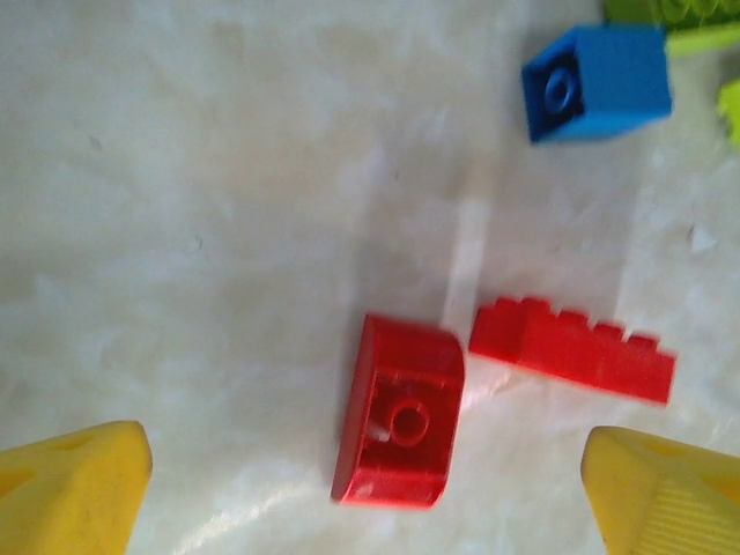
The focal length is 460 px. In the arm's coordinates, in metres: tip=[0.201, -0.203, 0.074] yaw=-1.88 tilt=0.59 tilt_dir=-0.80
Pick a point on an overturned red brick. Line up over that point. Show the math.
Overturned red brick: at (399, 413)
Where the gripper would land: (308, 392)
Gap right in the image ≈ 0.026 m
Gap up in the image ≈ -0.005 m
Image right, in the arm's axes = (cos(yaw), sin(yaw)) = (cos(-1.88), sin(-1.88)) = (-0.304, -0.953)
Image up, in the arm's axes = (-sin(yaw), cos(yaw)) = (0.953, -0.304)
Move = gap right × image right + gap up × image up = 0.026 × (-0.304, -0.953) + (-0.005) × (0.953, -0.304) = (-0.013, -0.023) m
Target = tip + move = (0.201, -0.203) + (-0.013, -0.023) = (0.188, -0.226) m
Length of the move = √((-0.013)² + (-0.023)²) = 0.026 m
Lined up to begin with (within 0.02 m)? 0.026 ≥ 0.02, so no
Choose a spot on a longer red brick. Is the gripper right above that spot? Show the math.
Longer red brick: at (572, 350)
Where the gripper would land: (308, 392)
Gap right in the image ≈ 0.081 m
Gap up in the image ≈ 0.014 m
Image right, in the arm's axes = (cos(yaw), sin(yaw)) = (cos(-1.88), sin(-1.88)) = (-0.304, -0.953)
Image up, in the arm's axes = (-sin(yaw), cos(yaw)) = (0.953, -0.304)
Move = gap right × image right + gap up × image up = 0.081 × (-0.304, -0.953) + 0.014 × (0.953, -0.304) = (-0.011, -0.081) m
Target = tip + move = (0.201, -0.203) + (-0.011, -0.081) = (0.190, -0.284) m
Length of the move = √((-0.011)² + (-0.081)²) = 0.082 m
Lined up (within 0.02 m)? 0.082 ≥ 0.02, so no
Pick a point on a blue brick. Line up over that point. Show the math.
Blue brick: at (596, 83)
Where the gripper would land: (308, 392)
Gap right in the image ≈ 0.091 m
Gap up in the image ≈ 0.105 m
Image right, in the arm's axes = (cos(yaw), sin(yaw)) = (cos(-1.88), sin(-1.88)) = (-0.304, -0.953)
Image up, in the arm's axes = (-sin(yaw), cos(yaw)) = (0.953, -0.304)
Move = gap right × image right + gap up × image up = 0.091 × (-0.304, -0.953) + 0.105 × (0.953, -0.304) = (0.072, -0.119) m
Target = tip + move = (0.201, -0.203) + (0.072, -0.119) = (0.273, -0.322) m
Length of the move = √(0.072² + (-0.119)²) = 0.139 m
Lined up to begin with (within 0.02 m)? 0.139 ≥ 0.02, so no
